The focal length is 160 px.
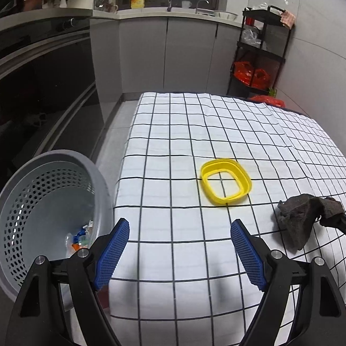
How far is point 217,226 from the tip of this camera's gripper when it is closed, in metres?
0.090

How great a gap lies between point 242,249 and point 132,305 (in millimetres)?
136

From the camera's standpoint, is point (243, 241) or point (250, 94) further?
point (250, 94)

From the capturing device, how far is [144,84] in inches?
47.01

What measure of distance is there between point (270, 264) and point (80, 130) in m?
0.764

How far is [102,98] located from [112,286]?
0.970m

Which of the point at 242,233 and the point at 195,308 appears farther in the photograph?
the point at 195,308

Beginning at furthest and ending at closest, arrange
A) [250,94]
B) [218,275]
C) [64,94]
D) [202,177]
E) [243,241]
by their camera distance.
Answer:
1. [250,94]
2. [64,94]
3. [202,177]
4. [218,275]
5. [243,241]

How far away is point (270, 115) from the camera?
405 mm

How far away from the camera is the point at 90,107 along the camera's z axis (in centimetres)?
69.0

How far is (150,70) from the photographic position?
1.105 m

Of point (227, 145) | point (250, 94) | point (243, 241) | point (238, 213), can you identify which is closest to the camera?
point (243, 241)

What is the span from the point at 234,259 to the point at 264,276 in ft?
0.418

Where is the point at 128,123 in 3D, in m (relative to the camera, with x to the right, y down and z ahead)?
(-0.313, -0.343, 1.077)

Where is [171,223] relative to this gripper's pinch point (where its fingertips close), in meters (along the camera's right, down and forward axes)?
(-0.007, 0.024, 0.068)

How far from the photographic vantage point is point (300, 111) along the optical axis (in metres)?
0.649

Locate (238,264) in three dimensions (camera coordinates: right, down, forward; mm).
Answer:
(78, 111, 163)

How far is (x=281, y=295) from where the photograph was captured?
4.1 centimetres

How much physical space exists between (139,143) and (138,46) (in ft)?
3.678

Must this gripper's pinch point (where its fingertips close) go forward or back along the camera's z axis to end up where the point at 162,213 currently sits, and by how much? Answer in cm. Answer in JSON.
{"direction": "forward", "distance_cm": 7.6}

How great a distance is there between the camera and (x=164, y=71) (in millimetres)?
1115

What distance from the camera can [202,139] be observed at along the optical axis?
1.008 feet

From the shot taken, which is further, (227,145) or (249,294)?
(227,145)

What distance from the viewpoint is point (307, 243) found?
0.565 ft

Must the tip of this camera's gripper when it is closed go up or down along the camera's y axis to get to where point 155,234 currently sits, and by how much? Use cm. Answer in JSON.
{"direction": "down", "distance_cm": 3.5}

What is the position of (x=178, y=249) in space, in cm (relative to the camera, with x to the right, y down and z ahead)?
(0.5, 8.9, 17.6)

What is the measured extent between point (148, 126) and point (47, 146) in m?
0.356
